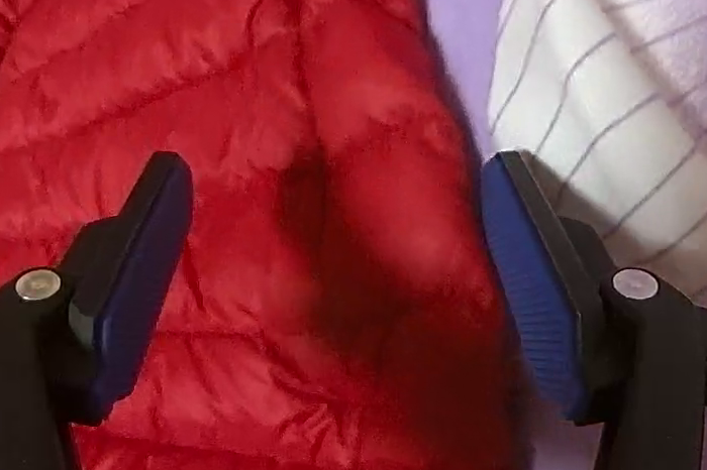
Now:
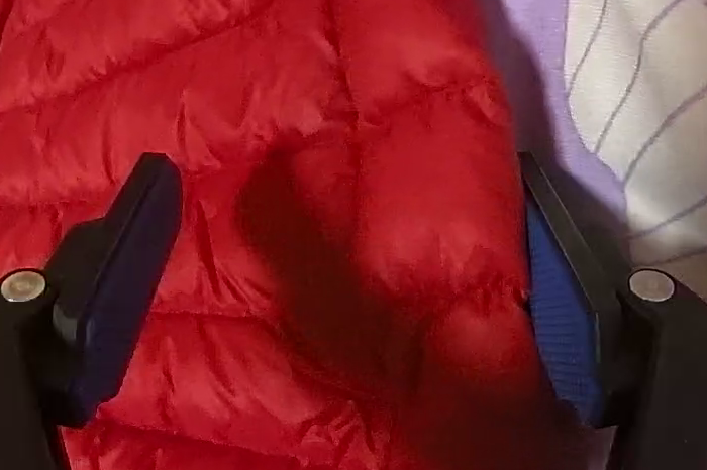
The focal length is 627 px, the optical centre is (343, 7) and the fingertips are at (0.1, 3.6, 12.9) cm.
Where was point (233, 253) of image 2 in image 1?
[216, 278]
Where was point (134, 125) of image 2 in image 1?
[124, 165]
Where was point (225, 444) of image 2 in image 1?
[211, 448]
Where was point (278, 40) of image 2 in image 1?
[254, 90]
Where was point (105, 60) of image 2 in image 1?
[96, 106]
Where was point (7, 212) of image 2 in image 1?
[4, 245]
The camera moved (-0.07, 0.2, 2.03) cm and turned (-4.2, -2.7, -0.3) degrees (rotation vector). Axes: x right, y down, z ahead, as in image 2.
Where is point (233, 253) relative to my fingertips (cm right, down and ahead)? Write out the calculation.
Same point in image 1: (216, 278)
Lens distortion: too large to triangulate
Depth by eye ~ 12.9 cm
Right of the camera ~ -2.4 cm
Down from the camera ~ 5.4 cm
Offset = (right, down, depth) - fingertips = (-2.4, 5.4, 12.9) - (0.1, 3.6, 12.9) = (-2.5, 1.8, 0.0) cm
If I closed now, would that point be between the fingertips? maybe
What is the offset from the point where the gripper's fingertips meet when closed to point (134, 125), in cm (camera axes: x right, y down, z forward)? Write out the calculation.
Same point in image 1: (124, 165)
Lens distortion: too large to triangulate
Depth by eye ~ 16.4 cm
Right of the camera ~ -5.8 cm
Down from the camera ~ 3.3 cm
Offset = (right, down, depth) - fingertips = (-5.8, 3.3, 16.4) - (0.1, 3.6, 12.9) = (-5.9, -0.3, 3.5) cm
If I closed now, would that point be between the fingertips? no
